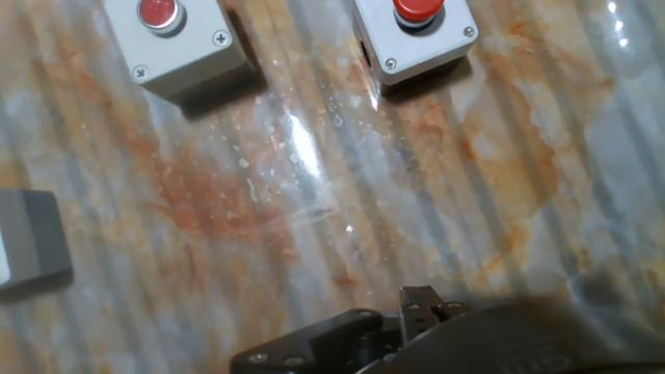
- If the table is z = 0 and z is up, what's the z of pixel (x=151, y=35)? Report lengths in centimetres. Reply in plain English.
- Its height is 8.5 cm.
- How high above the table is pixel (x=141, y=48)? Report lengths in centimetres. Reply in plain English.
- Its height is 8.5 cm.
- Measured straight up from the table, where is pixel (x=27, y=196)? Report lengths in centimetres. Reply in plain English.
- It's 3.6 cm up.
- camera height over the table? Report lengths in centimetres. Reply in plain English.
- The camera is at 39.6 cm.
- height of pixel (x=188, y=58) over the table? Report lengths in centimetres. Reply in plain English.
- It's 8.4 cm up.
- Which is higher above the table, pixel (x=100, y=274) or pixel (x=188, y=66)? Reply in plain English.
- It's pixel (x=188, y=66).
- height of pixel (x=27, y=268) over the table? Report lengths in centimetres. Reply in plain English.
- Its height is 5.4 cm.
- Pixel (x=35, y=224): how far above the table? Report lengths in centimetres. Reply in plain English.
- Its height is 3.4 cm.
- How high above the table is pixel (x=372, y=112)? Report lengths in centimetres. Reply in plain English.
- It's 0.0 cm up.
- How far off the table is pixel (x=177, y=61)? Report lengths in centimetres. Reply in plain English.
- Its height is 8.4 cm.
